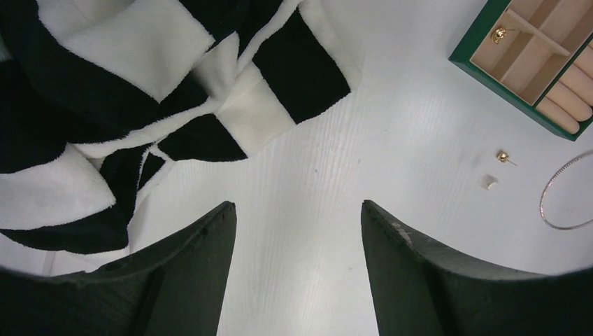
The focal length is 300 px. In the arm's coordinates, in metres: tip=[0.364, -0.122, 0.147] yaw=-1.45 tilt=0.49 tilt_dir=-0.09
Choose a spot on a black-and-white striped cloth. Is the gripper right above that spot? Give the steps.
Black-and-white striped cloth: pixel (149, 83)
Going straight down, the gripper lands at: (281, 133)
Offset right in the picture ≈ -0.075 m
Offset up in the picture ≈ 0.054 m
Picture right, in the arm's axes = (cos(yaw), sin(yaw)) = (cos(-1.45), sin(-1.45)) = (0.121, -0.993)
Picture up, in the arm's axes = (-sin(yaw), cos(yaw)) = (0.993, 0.121)
Move = offset right × picture right + offset up × picture up = -0.075 × (0.121, -0.993) + 0.054 × (0.993, 0.121) = (0.045, 0.081) m
New position = tip + move = (0.364, -0.122) + (0.045, 0.081) = (0.409, -0.041) m
Distance to move = √(0.045² + 0.081²) = 0.093 m
Lined up (within 0.02 m)? 0.093 ≥ 0.02, so no
